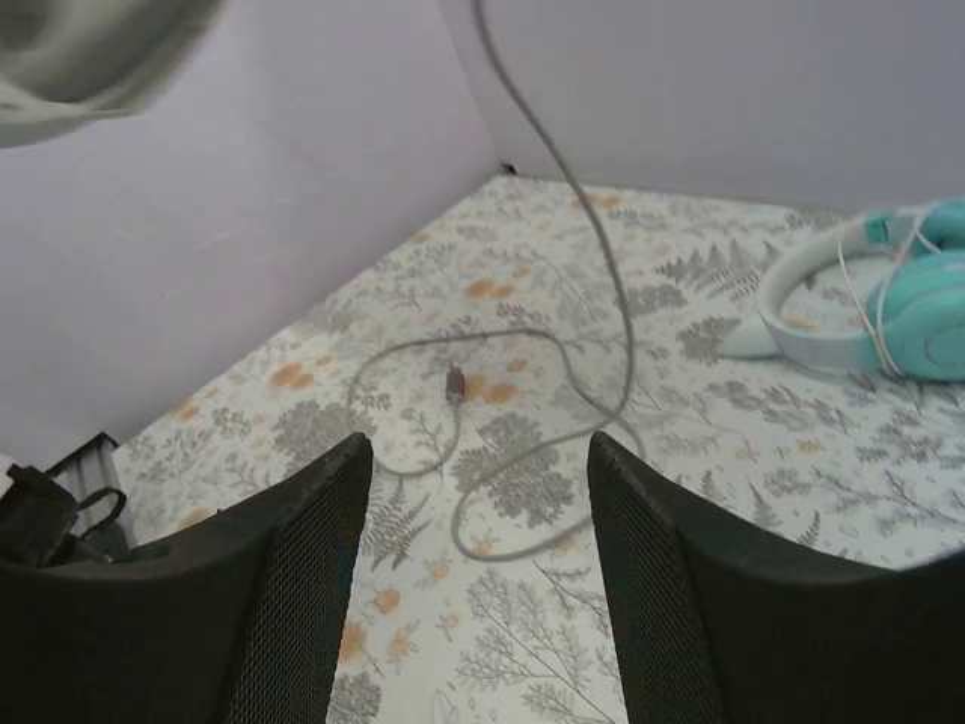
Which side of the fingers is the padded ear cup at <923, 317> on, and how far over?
Centering the tool tip on the padded ear cup at <923, 317> calls for a sideways translation of 27.5 centimeters right.
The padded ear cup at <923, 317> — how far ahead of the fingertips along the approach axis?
Measured along the approach axis, the fingertips are short of the padded ear cup at <923, 317> by 17.9 centimeters.
